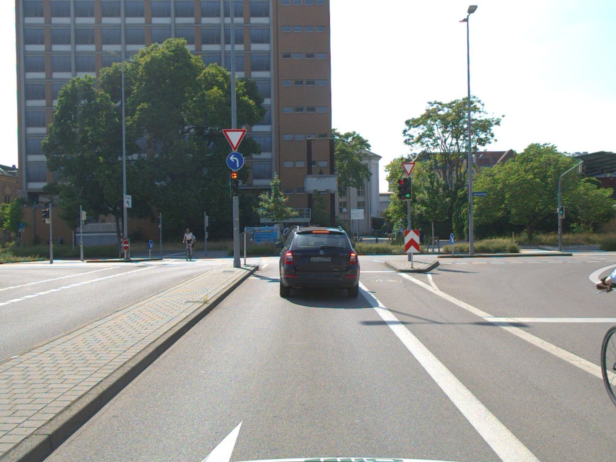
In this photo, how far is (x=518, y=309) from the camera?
38.0ft

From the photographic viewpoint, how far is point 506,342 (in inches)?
325

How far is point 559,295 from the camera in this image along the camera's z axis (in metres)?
14.0

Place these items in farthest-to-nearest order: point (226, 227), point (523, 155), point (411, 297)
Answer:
1. point (226, 227)
2. point (523, 155)
3. point (411, 297)

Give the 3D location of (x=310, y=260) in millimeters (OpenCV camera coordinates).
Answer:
(61, 586, 12802)

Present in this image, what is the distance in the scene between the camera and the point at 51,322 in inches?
396

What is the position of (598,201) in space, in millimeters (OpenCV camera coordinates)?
(24328, -2320, 51561)

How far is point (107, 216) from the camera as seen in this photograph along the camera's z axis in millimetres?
64982

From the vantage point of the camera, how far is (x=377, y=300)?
1271 cm

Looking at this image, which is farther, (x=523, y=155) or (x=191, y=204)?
(x=191, y=204)

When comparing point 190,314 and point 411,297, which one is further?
point 411,297

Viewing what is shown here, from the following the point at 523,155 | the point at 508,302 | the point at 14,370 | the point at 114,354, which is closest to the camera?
the point at 14,370

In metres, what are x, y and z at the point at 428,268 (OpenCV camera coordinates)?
(4.19, 1.24, 21.55)

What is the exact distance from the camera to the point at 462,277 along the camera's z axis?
61.1 ft

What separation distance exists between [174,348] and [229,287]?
6478mm

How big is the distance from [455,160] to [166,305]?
220 ft

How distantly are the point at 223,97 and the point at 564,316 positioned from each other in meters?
53.9

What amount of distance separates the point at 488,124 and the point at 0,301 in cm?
6939

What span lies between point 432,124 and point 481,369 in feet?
237

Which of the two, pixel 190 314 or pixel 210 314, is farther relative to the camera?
pixel 210 314

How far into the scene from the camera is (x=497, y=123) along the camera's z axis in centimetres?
7529

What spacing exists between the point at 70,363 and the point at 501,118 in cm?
7508

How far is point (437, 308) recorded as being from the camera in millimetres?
11675
